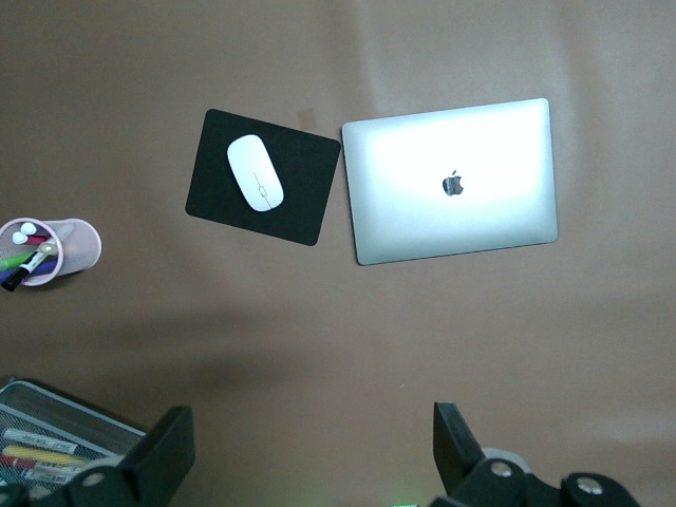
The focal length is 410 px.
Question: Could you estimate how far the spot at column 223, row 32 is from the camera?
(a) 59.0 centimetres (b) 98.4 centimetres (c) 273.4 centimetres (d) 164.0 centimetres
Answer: (a) 59.0 centimetres

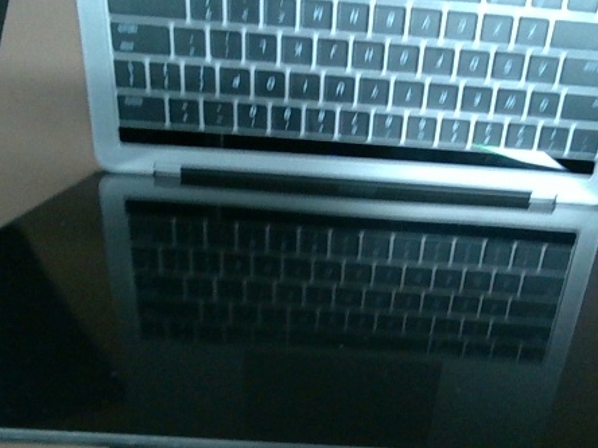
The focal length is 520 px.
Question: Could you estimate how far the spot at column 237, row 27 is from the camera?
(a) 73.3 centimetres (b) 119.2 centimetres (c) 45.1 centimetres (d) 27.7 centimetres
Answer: (d) 27.7 centimetres

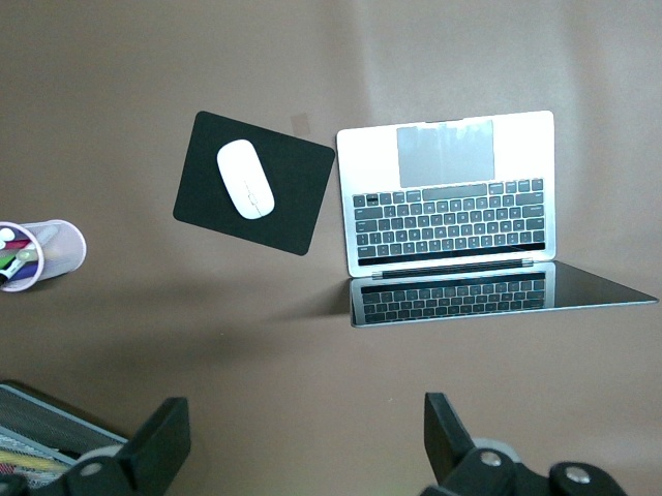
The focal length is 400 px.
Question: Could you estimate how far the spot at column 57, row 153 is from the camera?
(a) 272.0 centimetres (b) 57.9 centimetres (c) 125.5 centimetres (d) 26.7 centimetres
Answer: (b) 57.9 centimetres

